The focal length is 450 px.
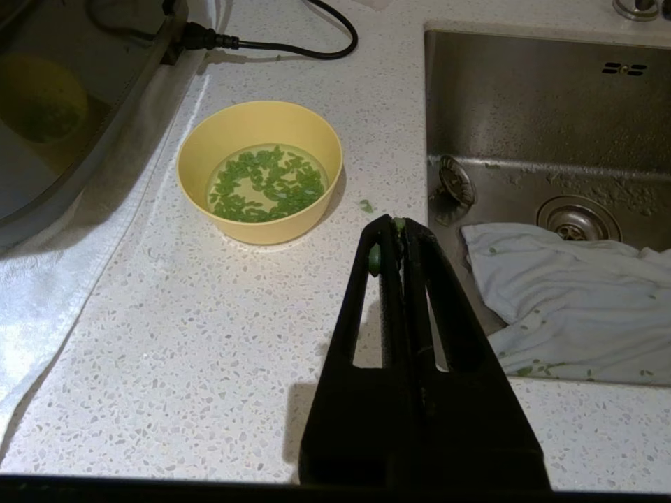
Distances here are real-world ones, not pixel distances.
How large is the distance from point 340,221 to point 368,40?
0.21 m

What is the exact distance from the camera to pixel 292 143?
0.36 metres

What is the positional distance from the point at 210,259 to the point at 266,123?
115mm

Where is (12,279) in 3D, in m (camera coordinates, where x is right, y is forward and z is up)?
(-0.242, 0.346, -0.021)

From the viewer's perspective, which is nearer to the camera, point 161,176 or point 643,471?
point 643,471

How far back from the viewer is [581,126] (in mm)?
520

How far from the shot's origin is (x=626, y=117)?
50.3cm

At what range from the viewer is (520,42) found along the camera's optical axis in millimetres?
464

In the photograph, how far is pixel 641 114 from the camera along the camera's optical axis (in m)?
0.50

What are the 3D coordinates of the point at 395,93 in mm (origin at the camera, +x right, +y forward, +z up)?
(54, 399, 141)

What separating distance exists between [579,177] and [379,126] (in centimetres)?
33.0

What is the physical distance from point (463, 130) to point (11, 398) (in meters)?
0.51

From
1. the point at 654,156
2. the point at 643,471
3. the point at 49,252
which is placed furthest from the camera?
the point at 654,156

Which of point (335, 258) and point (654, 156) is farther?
point (654, 156)

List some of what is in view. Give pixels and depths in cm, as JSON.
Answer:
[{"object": "crumpled white cloth", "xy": [611, 307], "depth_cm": 45.6}]

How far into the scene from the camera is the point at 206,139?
0.35m

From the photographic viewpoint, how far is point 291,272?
33.3cm

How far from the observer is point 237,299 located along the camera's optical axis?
0.33 m
